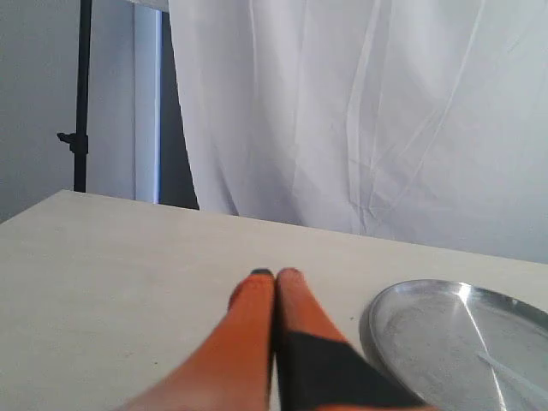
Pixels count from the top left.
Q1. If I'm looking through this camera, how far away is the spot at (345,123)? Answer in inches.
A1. 28.7 inches

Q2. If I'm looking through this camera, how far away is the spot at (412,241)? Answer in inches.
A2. 30.7 inches

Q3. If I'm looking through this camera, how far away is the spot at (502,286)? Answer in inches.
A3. 22.0 inches

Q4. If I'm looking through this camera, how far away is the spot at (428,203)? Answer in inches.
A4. 29.6 inches

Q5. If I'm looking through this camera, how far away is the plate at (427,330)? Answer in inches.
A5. 17.5 inches

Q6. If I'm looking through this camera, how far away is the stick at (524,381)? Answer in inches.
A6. 15.5 inches

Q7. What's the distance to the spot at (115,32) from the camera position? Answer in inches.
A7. 35.9 inches

